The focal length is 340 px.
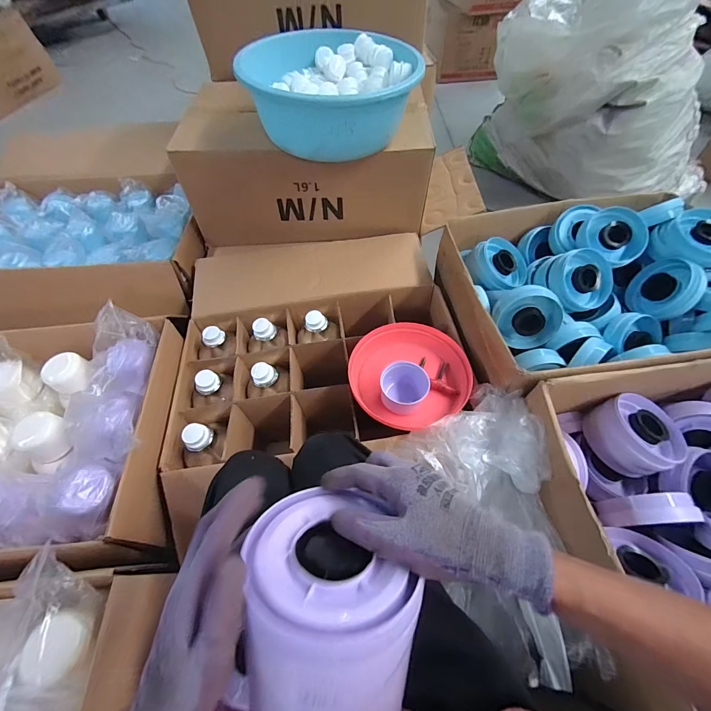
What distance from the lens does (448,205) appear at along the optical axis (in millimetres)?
935

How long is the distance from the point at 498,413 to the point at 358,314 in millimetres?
417

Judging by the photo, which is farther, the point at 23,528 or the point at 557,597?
the point at 23,528

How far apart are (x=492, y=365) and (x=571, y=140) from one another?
981 mm

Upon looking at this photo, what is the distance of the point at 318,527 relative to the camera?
0.276 meters

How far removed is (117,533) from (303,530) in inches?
16.22

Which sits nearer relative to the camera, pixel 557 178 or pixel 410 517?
pixel 410 517

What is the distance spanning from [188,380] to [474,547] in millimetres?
667

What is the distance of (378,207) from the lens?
84.3cm

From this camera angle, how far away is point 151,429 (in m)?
0.623

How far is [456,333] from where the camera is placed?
29.28 inches

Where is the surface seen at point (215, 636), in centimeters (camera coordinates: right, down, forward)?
(-8.7, 17.4, 21.2)

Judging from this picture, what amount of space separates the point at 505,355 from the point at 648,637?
0.435 metres

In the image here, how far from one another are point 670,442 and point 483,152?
53.70 inches

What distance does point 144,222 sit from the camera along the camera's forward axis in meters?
0.980

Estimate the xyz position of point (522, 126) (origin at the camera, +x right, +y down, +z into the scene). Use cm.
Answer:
(59.9, -82.0, 122.5)

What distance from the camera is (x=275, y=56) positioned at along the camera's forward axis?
71.1 centimetres

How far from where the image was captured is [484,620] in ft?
1.745

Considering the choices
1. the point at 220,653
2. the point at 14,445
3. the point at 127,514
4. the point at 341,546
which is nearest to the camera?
the point at 220,653

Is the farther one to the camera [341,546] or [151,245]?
[151,245]

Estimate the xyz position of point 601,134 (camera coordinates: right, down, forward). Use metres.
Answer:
(0.744, -0.669, 1.037)

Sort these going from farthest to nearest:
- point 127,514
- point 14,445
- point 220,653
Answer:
point 14,445, point 127,514, point 220,653

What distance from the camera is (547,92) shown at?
1085 millimetres
